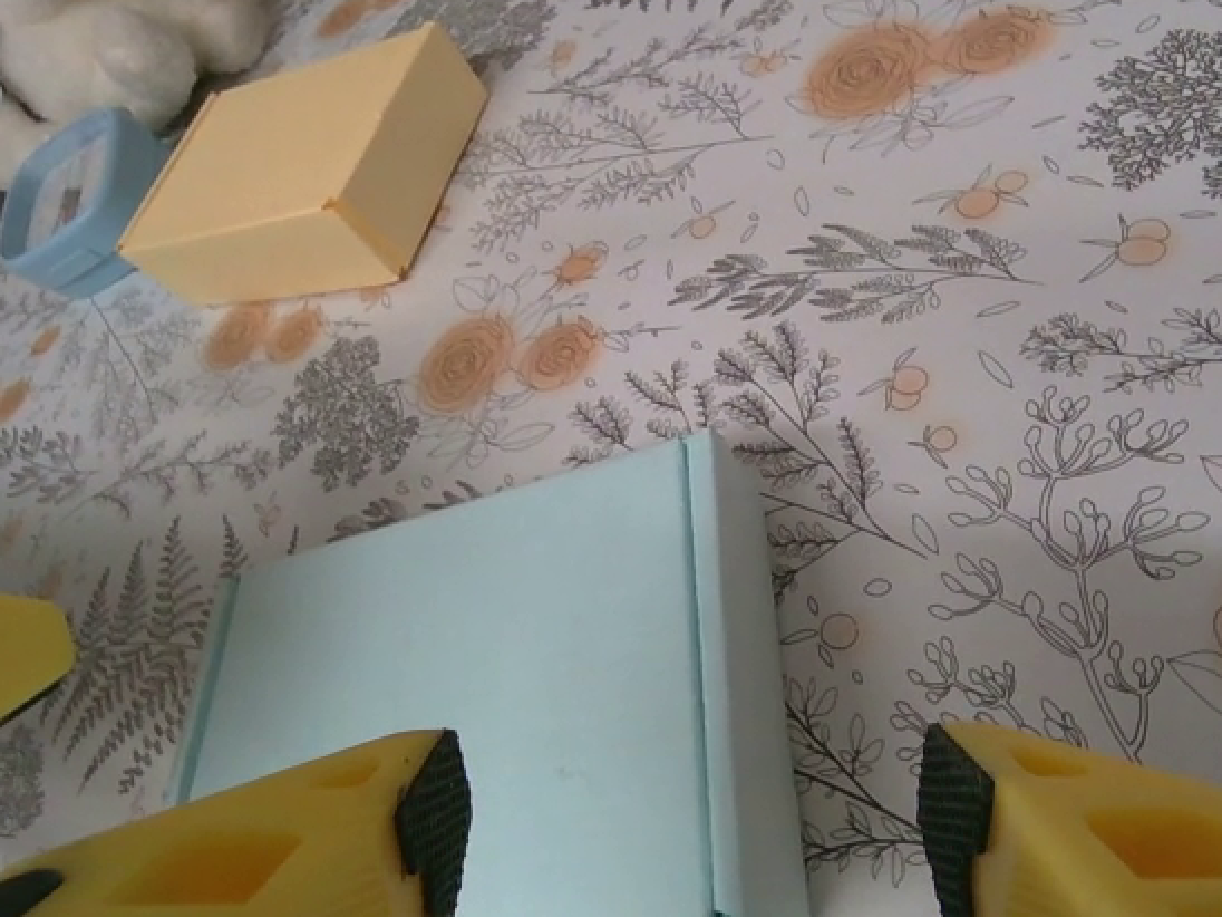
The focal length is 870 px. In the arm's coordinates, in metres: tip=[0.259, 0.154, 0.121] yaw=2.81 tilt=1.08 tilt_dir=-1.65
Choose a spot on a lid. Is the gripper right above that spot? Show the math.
Lid: pixel (522, 681)
Where the gripper would land: (921, 876)
Gap right in the image ≈ -0.070 m
Gap up in the image ≈ 0.038 m
Image right, in the arm's axes = (cos(yaw), sin(yaw)) = (cos(2.81), sin(2.81)) = (-0.946, 0.326)
Image up, in the arm's axes = (-sin(yaw), cos(yaw)) = (-0.326, -0.946)
Move = gap right * image right + gap up * image up = -0.070 * (-0.946, 0.326) + 0.038 * (-0.326, -0.946) = (0.054, -0.059) m
Target = tip + move = (0.259, 0.154) + (0.054, -0.059) = (0.313, 0.095) m
Length of the move = sqrt(0.054^2 + (-0.059)^2) = 0.080 m
Lined up (within 0.02 m)? 0.080 >= 0.02, so no
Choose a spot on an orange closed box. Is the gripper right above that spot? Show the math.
Orange closed box: pixel (299, 179)
Where the gripper would land: (921, 876)
Gap right in the image ≈ -0.192 m
Gap up in the image ≈ 0.256 m
Image right, in the arm's axes = (cos(yaw), sin(yaw)) = (cos(2.81), sin(2.81)) = (-0.946, 0.326)
Image up, in the arm's axes = (-sin(yaw), cos(yaw)) = (-0.326, -0.946)
Move = gap right * image right + gap up * image up = -0.192 * (-0.946, 0.326) + 0.256 * (-0.326, -0.946) = (0.098, -0.305) m
Target = tip + move = (0.259, 0.154) + (0.098, -0.305) = (0.357, -0.151) m
Length of the move = sqrt(0.098^2 + (-0.305)^2) = 0.320 m
Lined up (within 0.02 m)? 0.320 >= 0.02, so no
